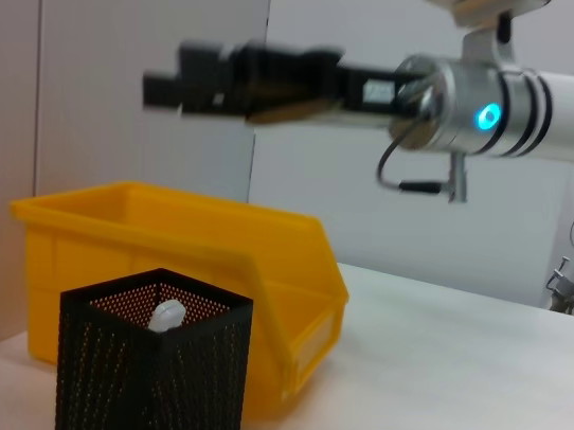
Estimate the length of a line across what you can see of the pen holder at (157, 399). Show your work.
Physical size ≈ 9.6 cm
Edge pixels: (57, 374), (245, 380)
Size in the image = √((245 - 57)² + (380 - 374)²) = 188 px
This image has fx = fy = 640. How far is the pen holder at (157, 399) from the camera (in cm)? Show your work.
Distance from the camera = focal length × physical size / size in the image = 640 × 9.6 / 188 = 32.7 cm
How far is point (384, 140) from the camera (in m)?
0.822
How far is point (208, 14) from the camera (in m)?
0.697
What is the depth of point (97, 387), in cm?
31.7
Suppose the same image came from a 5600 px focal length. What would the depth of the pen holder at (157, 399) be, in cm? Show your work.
Distance from the camera = focal length × physical size / size in the image = 5600 × 9.6 / 188 = 286.0 cm
